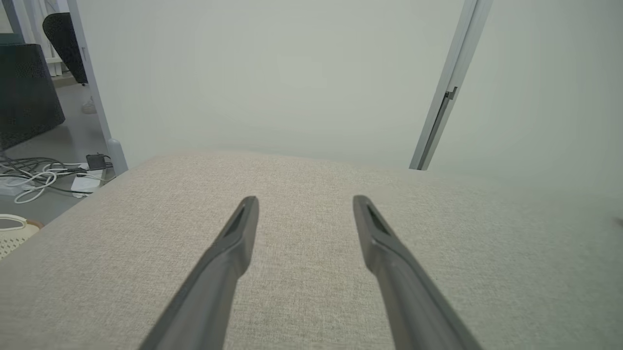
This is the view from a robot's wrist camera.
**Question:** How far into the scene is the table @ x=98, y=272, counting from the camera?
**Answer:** 20.7 cm

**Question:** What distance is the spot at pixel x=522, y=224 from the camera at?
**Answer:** 31.9 cm

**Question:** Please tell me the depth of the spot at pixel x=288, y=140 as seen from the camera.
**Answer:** 74.7 cm

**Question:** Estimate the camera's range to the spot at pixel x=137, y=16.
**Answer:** 61.0 cm

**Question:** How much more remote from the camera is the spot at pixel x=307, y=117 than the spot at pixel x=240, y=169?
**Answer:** 31.6 cm

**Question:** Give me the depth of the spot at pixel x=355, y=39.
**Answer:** 61.5 cm

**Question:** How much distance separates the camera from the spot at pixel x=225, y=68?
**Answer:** 66.2 cm

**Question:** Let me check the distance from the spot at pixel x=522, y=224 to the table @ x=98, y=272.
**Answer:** 49.5 cm

